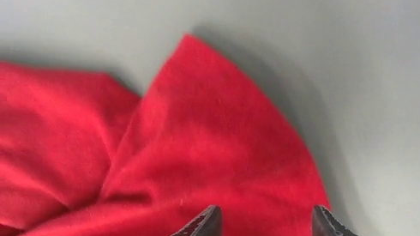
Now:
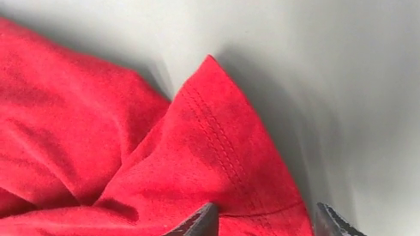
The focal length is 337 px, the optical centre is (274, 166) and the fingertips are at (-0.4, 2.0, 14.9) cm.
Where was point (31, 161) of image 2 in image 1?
[14, 187]
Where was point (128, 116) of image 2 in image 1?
[104, 114]
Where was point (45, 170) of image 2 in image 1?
[32, 189]
